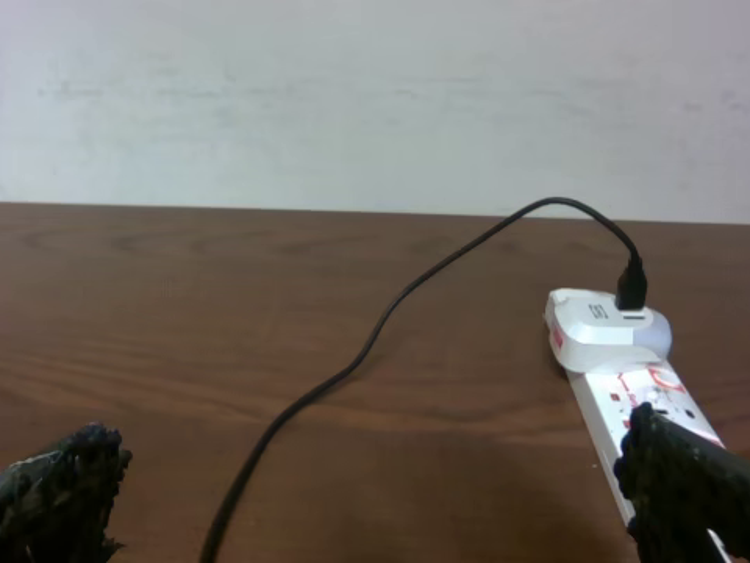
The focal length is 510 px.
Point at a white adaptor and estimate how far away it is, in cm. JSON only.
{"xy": [608, 343], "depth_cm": 31.3}
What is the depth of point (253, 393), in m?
0.355
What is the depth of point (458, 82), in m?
0.540
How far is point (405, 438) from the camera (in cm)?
31.6
